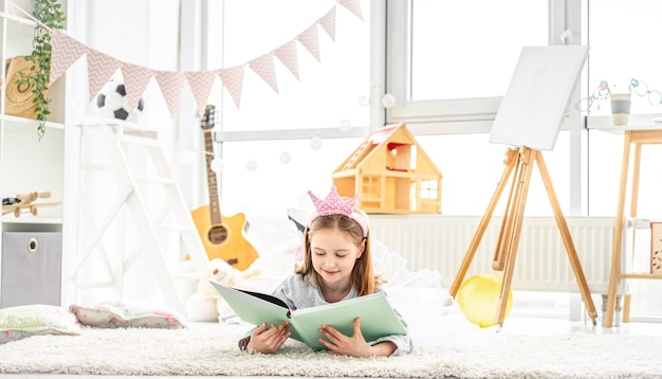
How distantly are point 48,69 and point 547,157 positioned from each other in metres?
2.13

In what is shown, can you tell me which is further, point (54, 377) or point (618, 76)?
point (618, 76)

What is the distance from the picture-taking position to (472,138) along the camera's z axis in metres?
4.03

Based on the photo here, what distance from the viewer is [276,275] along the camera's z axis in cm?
344

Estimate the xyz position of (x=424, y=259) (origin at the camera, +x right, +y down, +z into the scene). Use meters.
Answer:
(0.41, 0.30, 3.84)

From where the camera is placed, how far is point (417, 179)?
12.7 ft

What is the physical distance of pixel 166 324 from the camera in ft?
9.73

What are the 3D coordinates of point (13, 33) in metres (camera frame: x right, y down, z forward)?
(-1.25, -0.62, 3.50)

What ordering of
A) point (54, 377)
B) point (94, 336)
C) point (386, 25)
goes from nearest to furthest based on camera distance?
point (54, 377) → point (94, 336) → point (386, 25)

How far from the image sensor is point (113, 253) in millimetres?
4160

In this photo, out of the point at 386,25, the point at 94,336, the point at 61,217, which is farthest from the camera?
the point at 386,25

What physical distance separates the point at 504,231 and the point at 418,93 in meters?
1.00

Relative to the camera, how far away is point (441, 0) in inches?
162

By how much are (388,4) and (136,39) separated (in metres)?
1.20

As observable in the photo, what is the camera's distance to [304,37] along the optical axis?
10.5 ft

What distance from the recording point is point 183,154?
4.13m

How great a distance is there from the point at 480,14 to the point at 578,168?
0.84m

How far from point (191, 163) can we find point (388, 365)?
2.47 meters

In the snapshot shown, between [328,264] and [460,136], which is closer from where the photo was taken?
[328,264]

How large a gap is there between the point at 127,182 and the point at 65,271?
456 mm

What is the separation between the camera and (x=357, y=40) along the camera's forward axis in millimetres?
4238

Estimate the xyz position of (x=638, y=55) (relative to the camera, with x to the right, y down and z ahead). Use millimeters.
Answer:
(1310, -571, 3781)
